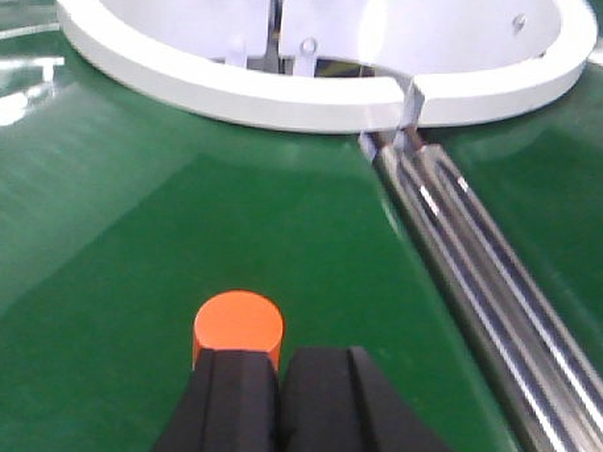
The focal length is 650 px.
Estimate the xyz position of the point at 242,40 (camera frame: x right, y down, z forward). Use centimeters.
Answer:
(-9.6, -30.2, 105.1)

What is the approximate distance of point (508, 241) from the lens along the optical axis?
51.6 centimetres

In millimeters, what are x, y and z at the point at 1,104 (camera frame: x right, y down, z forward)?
(-266, -108, 573)

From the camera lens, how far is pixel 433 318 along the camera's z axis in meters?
0.45

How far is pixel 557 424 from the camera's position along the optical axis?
1.292ft

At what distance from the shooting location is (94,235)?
0.47 metres

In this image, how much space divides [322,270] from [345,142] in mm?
166

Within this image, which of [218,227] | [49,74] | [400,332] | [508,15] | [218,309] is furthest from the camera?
[508,15]

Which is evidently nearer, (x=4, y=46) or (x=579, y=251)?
(x=579, y=251)

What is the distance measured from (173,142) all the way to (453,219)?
0.800 feet

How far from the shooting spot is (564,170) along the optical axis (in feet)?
1.97

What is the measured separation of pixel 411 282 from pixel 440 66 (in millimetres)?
624

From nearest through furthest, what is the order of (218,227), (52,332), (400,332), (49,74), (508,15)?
(52,332) < (400,332) < (218,227) < (49,74) < (508,15)

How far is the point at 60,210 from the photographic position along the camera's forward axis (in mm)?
481

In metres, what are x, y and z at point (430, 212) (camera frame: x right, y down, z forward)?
(0.105, -0.011, 0.532)

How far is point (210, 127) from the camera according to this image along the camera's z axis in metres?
0.58

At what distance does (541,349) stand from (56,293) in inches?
12.59

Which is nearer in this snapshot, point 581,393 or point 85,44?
point 581,393

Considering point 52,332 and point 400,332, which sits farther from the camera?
point 400,332

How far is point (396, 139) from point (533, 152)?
0.425 ft

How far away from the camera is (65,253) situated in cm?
44.9

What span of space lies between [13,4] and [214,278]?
1.550 feet

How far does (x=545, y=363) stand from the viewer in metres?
0.43
